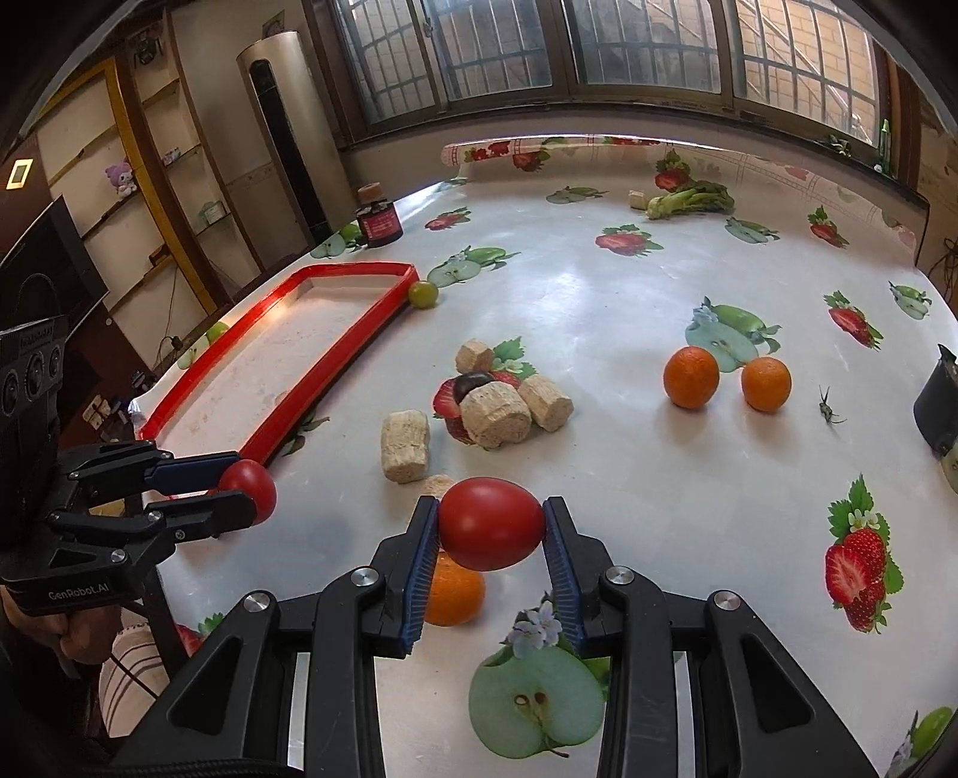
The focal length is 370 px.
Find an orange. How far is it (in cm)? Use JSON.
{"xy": [690, 376], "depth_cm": 18.6}
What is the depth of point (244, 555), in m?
0.191
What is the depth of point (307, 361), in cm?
31.0
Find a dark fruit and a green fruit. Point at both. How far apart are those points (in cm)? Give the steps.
Dark fruit: pixel (467, 382), depth ≈ 22.2 cm
Green fruit: pixel (540, 701), depth ≈ 12.1 cm
Gap across the image ≈ 14.6 cm
Depth gap = 22.2 − 12.1 = 10.1 cm
Total distance = √(gap across the image² + depth gap²) = √(14.6² + 10.1²) = 17.8 cm
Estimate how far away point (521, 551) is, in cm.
10.7
